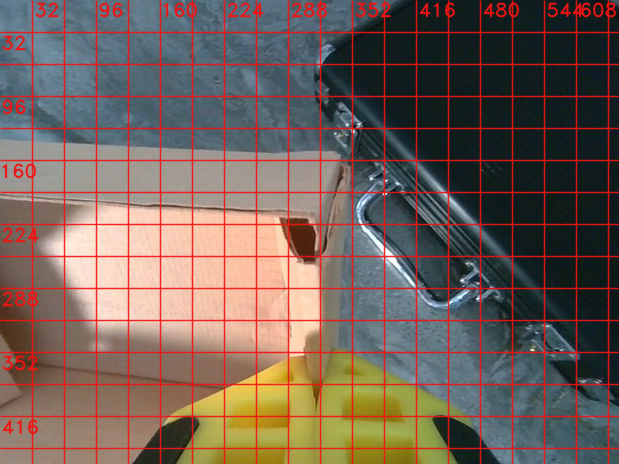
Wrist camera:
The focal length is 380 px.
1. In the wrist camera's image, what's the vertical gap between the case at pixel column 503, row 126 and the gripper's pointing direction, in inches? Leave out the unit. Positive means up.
+1.2
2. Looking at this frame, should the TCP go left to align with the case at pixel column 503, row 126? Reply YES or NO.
NO
